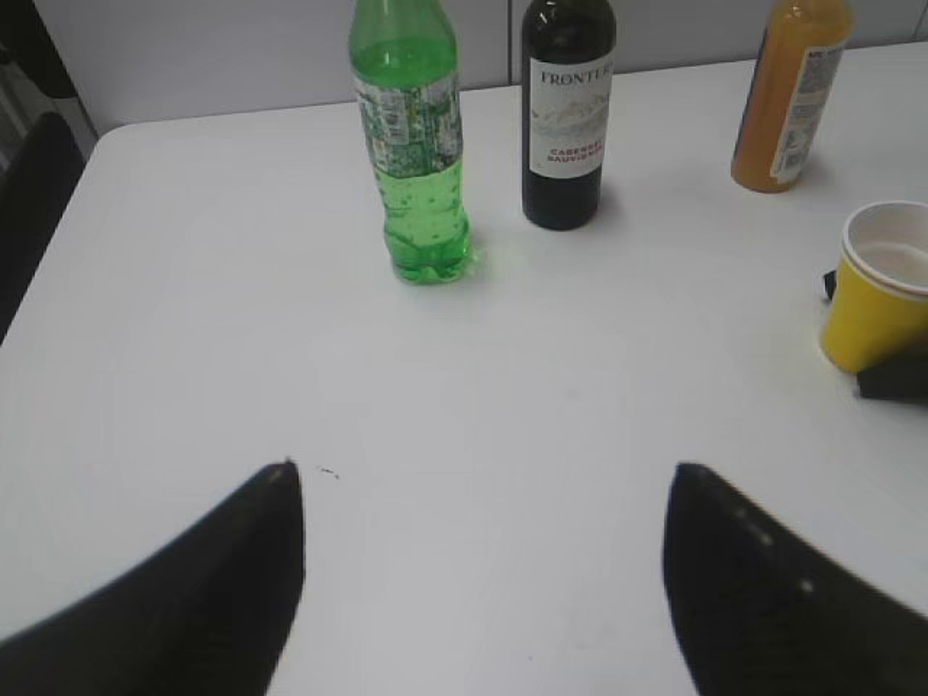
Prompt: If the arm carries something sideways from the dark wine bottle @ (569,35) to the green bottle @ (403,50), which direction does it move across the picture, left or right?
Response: left

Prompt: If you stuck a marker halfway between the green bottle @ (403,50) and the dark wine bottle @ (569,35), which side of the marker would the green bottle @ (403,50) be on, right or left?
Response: left

